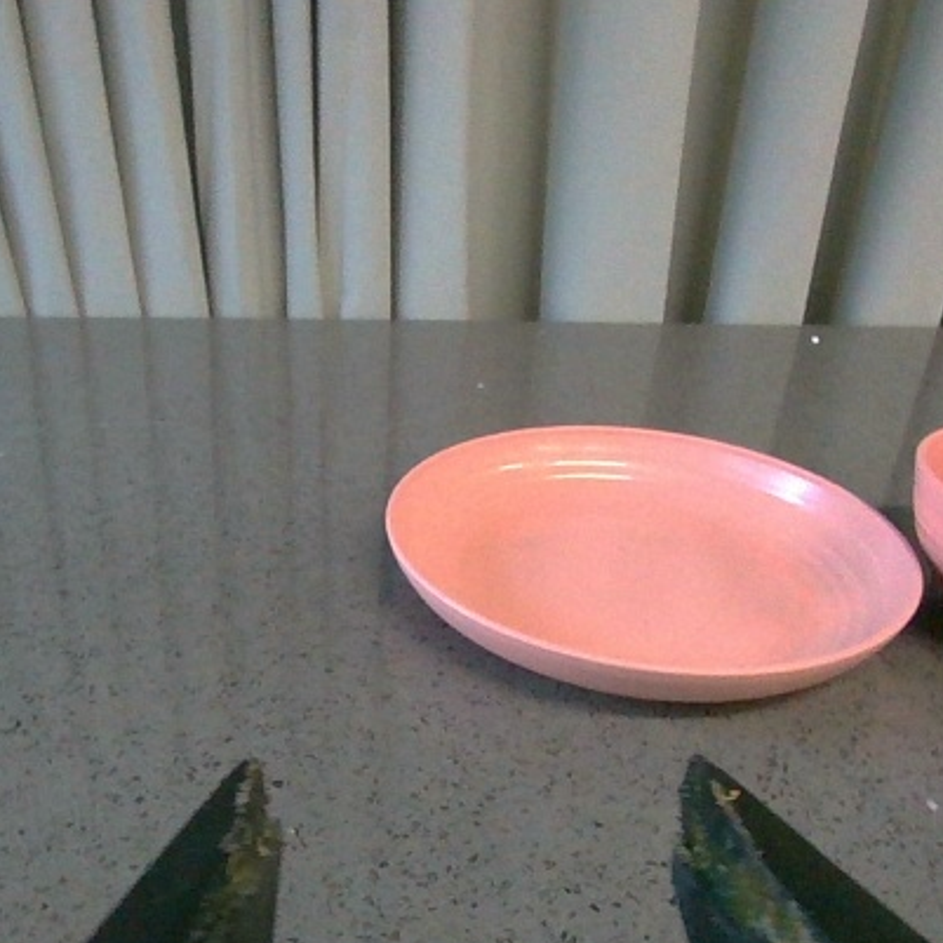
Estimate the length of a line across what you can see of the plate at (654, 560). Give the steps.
Real size ≈ 18.4 cm
Edge pixels: (384, 511), (912, 617)
Size in the image = sqrt((912 - 384)^2 + (617 - 511)^2) = 539 px
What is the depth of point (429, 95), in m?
0.64
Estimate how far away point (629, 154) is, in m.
0.65
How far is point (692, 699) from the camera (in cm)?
28.8
